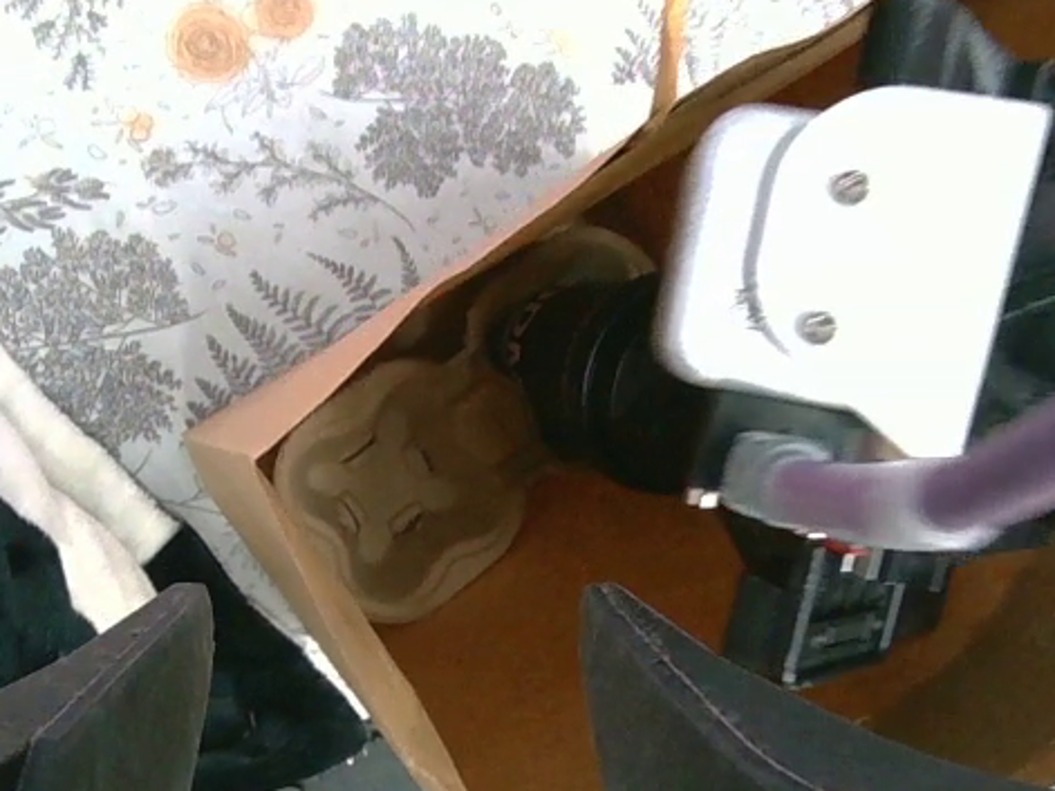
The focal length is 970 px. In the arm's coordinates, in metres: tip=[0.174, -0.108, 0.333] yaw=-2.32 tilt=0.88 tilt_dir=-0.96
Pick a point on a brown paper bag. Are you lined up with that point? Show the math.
Brown paper bag: at (1013, 693)
Going straight down, the gripper lands at: (249, 497)
Gap right in the image ≈ 0.172 m
Gap up in the image ≈ -0.039 m
Image right, in the arm's axes = (cos(yaw), sin(yaw)) = (cos(-2.32), sin(-2.32)) = (-0.681, -0.732)
Image up, in the arm's axes = (-sin(yaw), cos(yaw)) = (0.732, -0.681)
Move = gap right × image right + gap up × image up = 0.172 × (-0.681, -0.732) + (-0.039) × (0.732, -0.681) = (-0.146, -0.099) m
Goal = tip + move = (0.174, -0.108) + (-0.146, -0.099) = (0.028, -0.207) m
Distance to move = √((-0.146)² + (-0.099)²) = 0.176 m
Lined up (within 0.02 m)? 0.176 ≥ 0.02, so no
